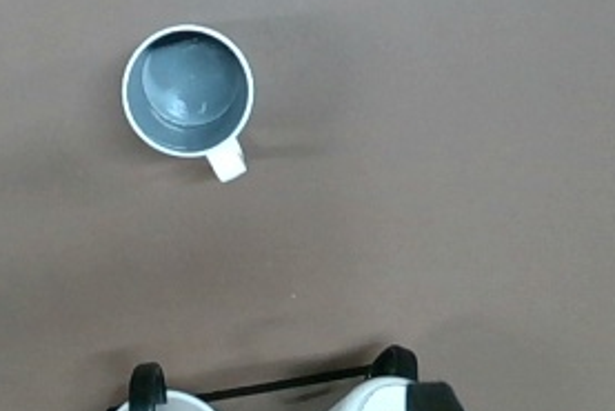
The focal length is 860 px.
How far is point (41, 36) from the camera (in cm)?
63.3
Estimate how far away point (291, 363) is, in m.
0.66
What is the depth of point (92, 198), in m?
0.65
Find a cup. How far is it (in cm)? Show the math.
Position in the image: (187, 89)
Edge pixels: (180, 156), (194, 26)
Apparent size = sqrt((194 - 180)^2 + (156 - 26)^2) = 131 px
Physical size ≈ 9.3 cm
Depth = focal length * physical size / apparent size = 860 * 9.3 / 131 = 61.1 cm
